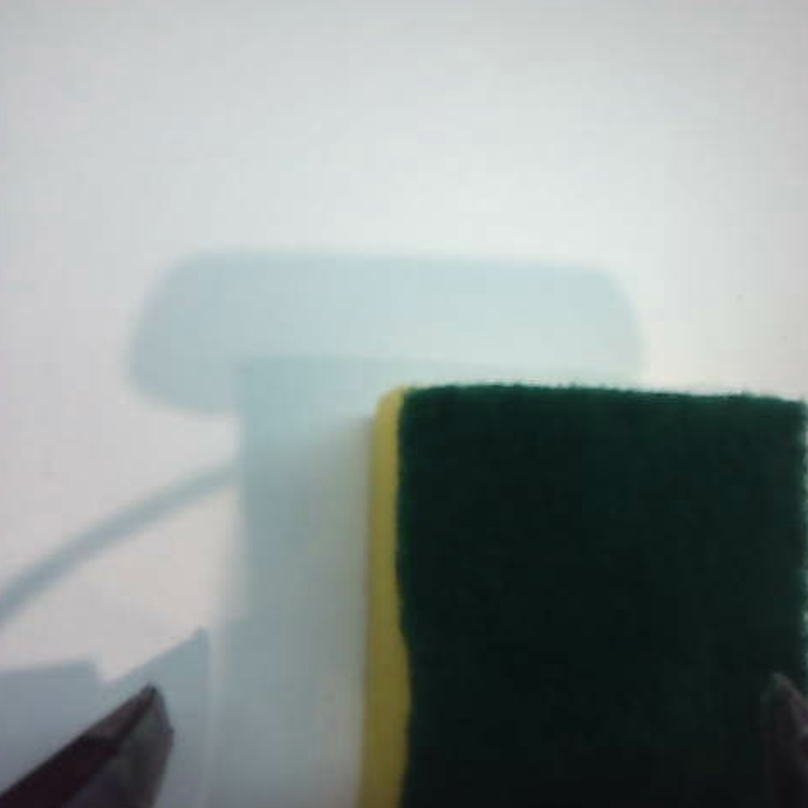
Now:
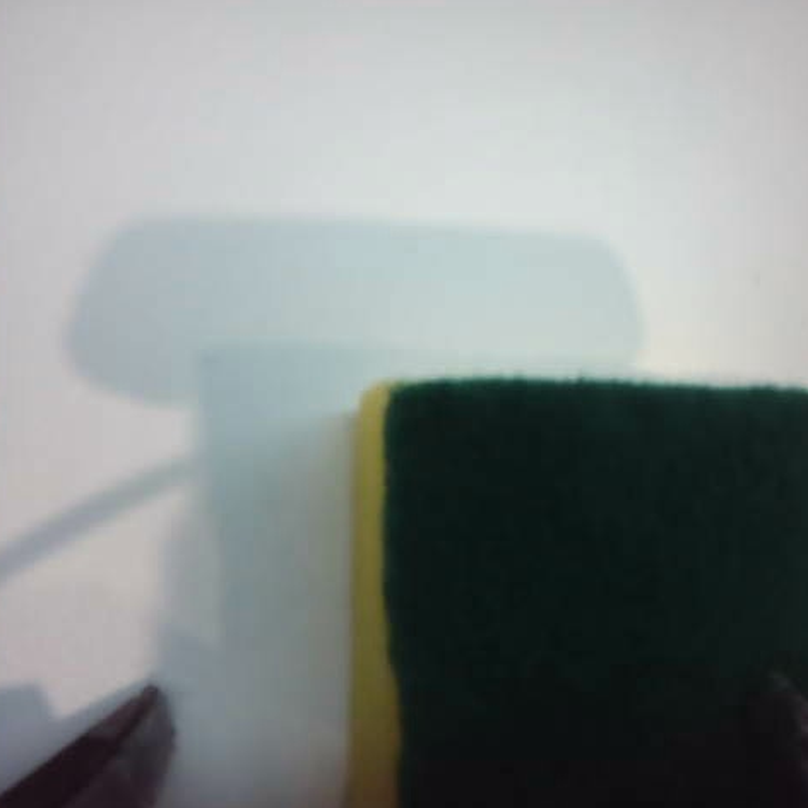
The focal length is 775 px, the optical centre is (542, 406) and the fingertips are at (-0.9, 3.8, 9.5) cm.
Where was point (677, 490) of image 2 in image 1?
[660, 486]
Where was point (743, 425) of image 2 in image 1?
[720, 429]
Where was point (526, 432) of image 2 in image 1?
[525, 430]
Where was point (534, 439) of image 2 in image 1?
[532, 436]
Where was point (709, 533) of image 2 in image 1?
[689, 525]
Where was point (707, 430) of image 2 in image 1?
[687, 432]
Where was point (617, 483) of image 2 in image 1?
[606, 479]
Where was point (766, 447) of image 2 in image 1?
[740, 449]
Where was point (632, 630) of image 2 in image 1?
[621, 609]
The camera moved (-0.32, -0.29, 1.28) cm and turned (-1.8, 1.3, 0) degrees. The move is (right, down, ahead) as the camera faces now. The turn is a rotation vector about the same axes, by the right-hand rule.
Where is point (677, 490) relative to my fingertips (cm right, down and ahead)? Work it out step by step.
Match in image 1: (660, 486)
Lens distortion: small
With the camera's turn undone = (660, 486) rotated by (1.8, -1.3, 0) degrees = (642, 461)
Parallax in x = 642 - 677 = -35 px
Pixels from centre = 642 - 542 = 100 px
Depth = (focal length * move right - pixels from centre * move ahead) / parallax = (775 * (-0.32) - 100 * 1.28) / (-35) = (-248 - 128) / (-35) = -376 / (-35) = 10.7 cm
Right of the camera = (x - centre x) * depth / focal length = (677 - 542) * 10.7 / 775 = 1.9 cm
Down from the camera = (y - centre y) * depth / focal length = (490 - 406) * 10.7 / 775 = 1.2 cm
From the fingertips = (right, down, depth) - fingertips = (1.9, 1.2, 10.7) - (-0.9, 3.8, 9.5) = (2.8, -2.6, 1.2) cm
Would closing now pinch that exact spot? no
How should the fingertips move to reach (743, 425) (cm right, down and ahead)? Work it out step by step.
Match in image 1: (720, 429)
Lens distortion: small
With the camera's turn undone = (720, 429) rotated by (1.8, -1.3, 0) degrees = (702, 405)
Parallax in x = 702 - 743 = -41 px
Pixels from centre = 702 - 542 = 160 px
Depth = (focal length * move right - pixels from centre * move ahead) / parallax = (775 * (-0.32) - 160 * 1.28) / (-41) = (-248 - 204.8) / (-41) = -452.8 / (-41) = 11.0 cm
Right of the camera = (x - centre x) * depth / focal length = (743 - 542) * 11.0 / 775 = 2.9 cm
Down from the camera = (y - centre y) * depth / focal length = (425 - 406) * 11.0 / 775 = 0.3 cm
From the fingertips = (right, down, depth) - fingertips = (2.9, 0.3, 11.0) - (-0.9, 3.8, 9.5) = (3.8, -3.5, 1.5) cm
Would closing now pinch that exact spot? no
